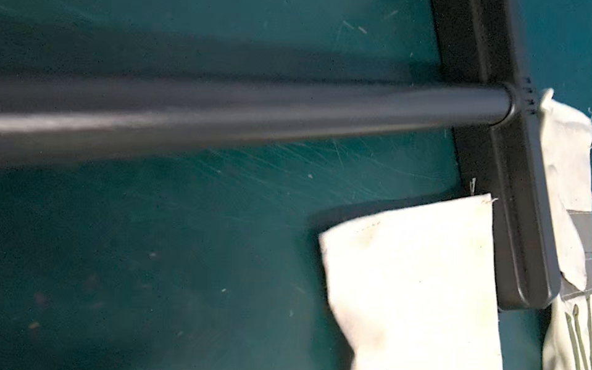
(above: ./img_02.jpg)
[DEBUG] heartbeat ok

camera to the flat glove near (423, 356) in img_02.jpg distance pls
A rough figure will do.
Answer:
0.19 m
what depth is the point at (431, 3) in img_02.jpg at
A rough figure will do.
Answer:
0.25 m
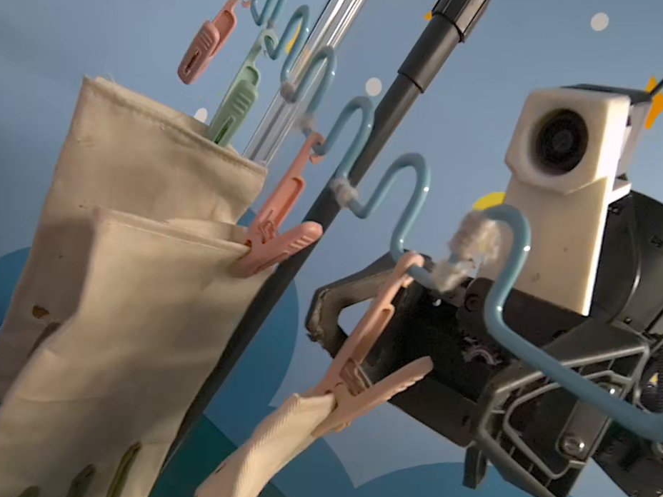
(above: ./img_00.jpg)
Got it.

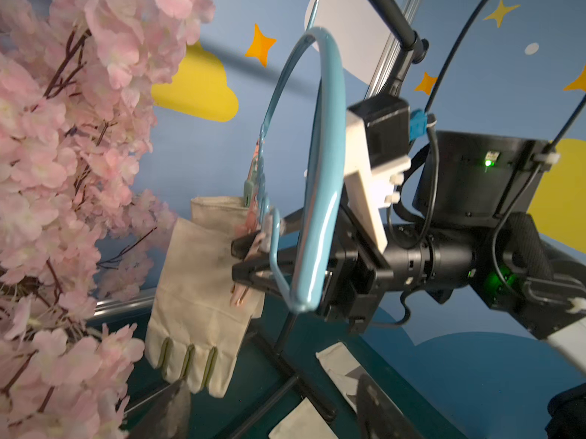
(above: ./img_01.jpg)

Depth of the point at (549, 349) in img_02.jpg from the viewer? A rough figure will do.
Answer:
0.29 m
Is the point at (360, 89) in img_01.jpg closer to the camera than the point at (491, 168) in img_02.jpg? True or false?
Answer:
false
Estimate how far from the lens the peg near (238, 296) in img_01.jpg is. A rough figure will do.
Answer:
0.20 m
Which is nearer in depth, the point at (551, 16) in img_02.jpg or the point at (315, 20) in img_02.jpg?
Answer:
the point at (315, 20) in img_02.jpg
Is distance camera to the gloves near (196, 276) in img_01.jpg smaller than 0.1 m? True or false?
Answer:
false
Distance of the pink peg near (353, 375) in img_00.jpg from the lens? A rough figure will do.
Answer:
0.19 m
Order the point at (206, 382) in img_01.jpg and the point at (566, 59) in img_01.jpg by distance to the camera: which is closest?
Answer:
the point at (206, 382) in img_01.jpg
